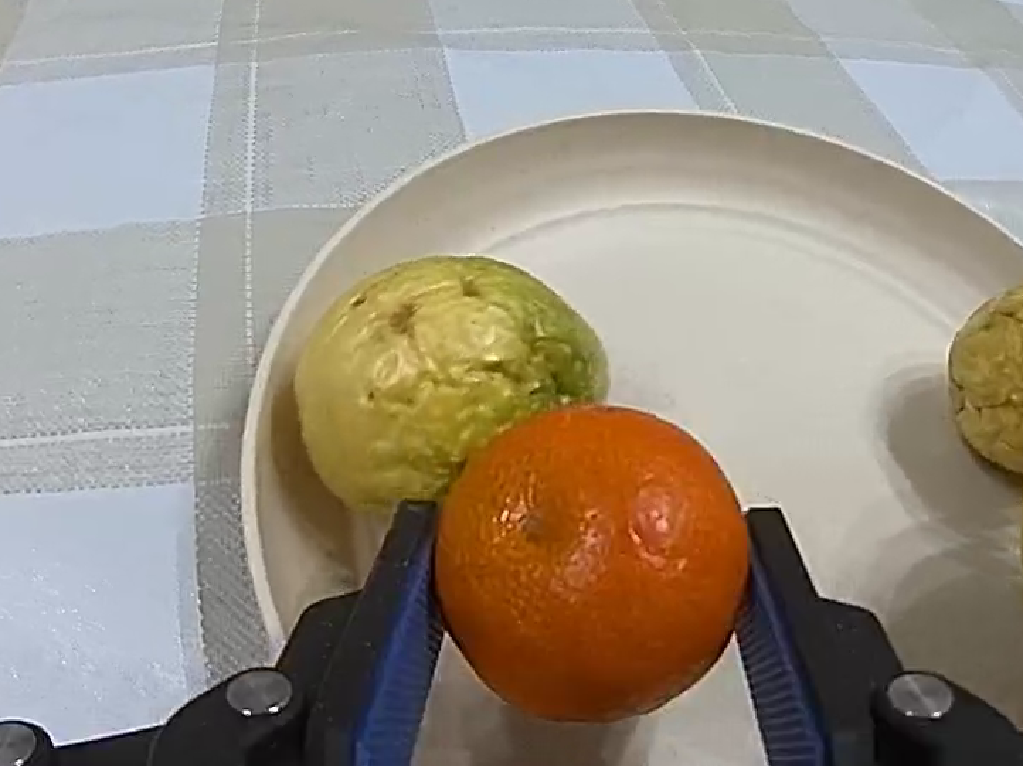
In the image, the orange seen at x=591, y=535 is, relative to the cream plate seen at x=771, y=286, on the left.
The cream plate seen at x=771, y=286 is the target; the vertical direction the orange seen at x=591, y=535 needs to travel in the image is up.
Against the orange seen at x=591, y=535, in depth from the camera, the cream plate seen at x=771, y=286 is farther.
